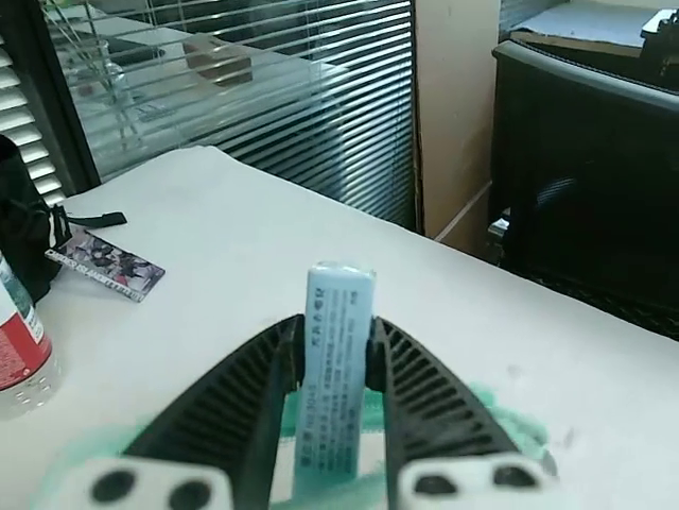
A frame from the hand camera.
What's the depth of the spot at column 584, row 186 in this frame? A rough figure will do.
about 0.54 metres
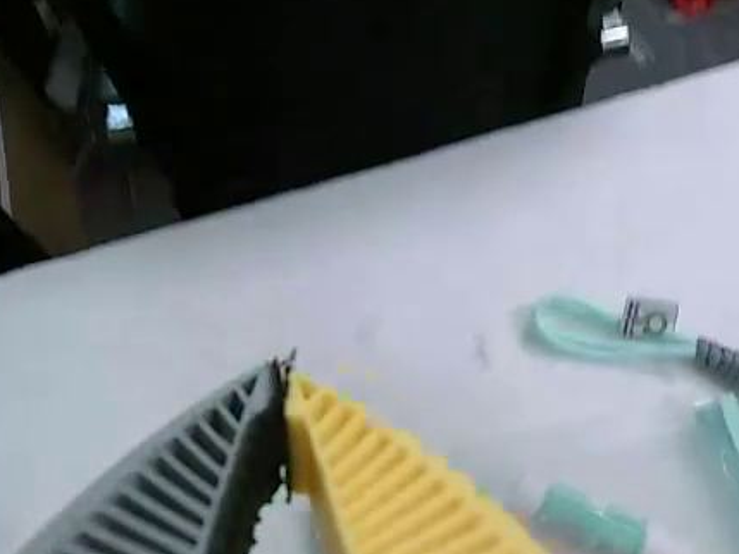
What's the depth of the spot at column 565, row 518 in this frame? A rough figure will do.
about 0.40 metres
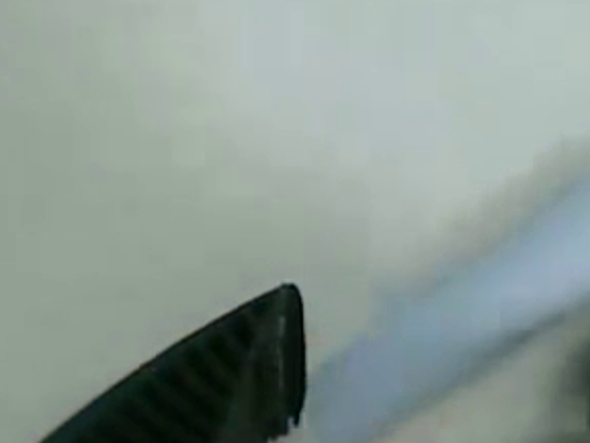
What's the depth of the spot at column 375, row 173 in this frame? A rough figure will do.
about 0.14 metres
